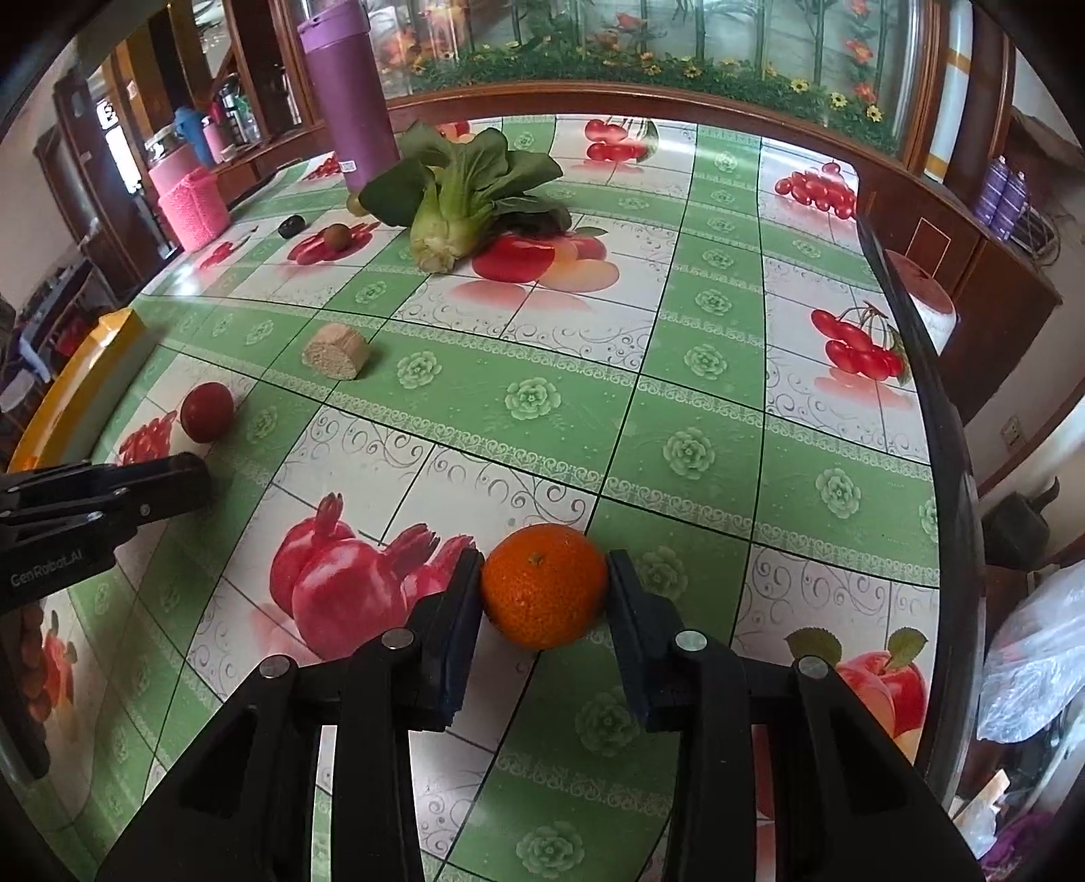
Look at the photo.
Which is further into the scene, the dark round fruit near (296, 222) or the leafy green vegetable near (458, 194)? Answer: the dark round fruit
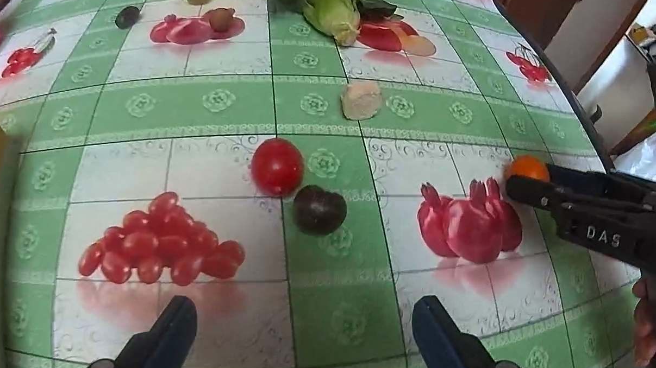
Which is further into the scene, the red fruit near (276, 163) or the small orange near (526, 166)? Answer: the small orange
